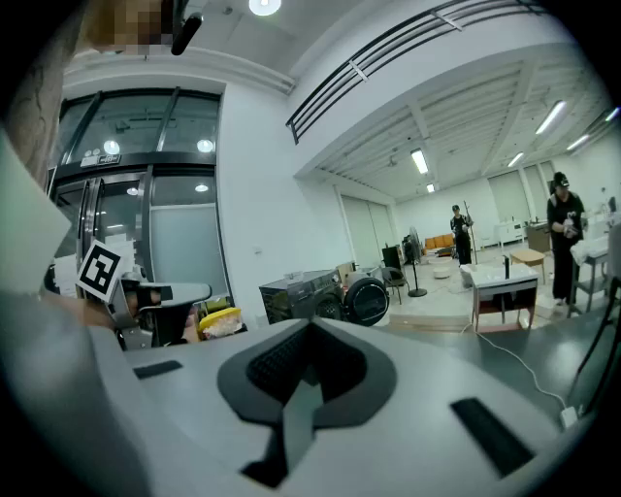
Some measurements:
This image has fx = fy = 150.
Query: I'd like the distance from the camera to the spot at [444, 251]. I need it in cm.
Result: 389.2 centimeters.
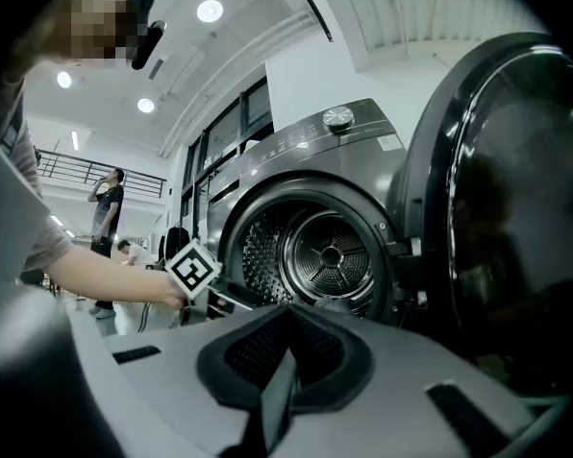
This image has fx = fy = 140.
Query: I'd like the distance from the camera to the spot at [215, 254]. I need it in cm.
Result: 42.3 centimeters.
